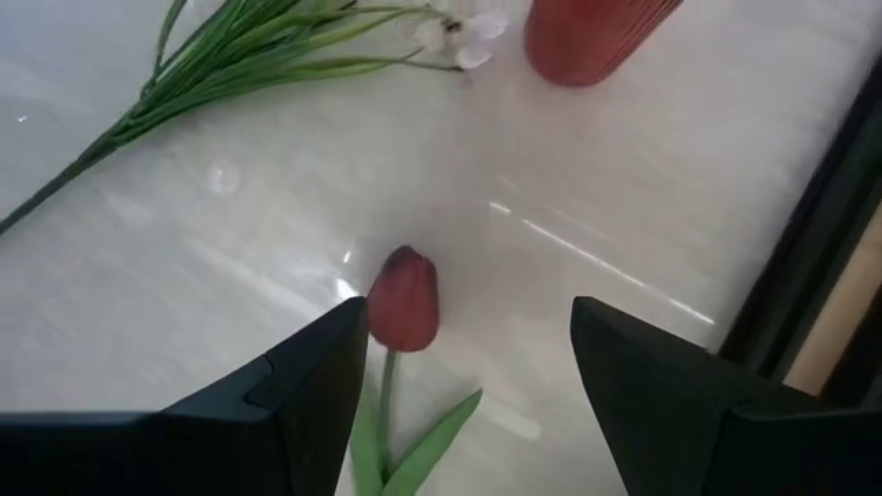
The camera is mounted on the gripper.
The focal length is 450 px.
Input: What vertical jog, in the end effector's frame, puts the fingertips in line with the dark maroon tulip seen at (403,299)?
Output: down by 1.4 inches
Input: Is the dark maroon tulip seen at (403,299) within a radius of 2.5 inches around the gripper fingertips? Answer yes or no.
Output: no
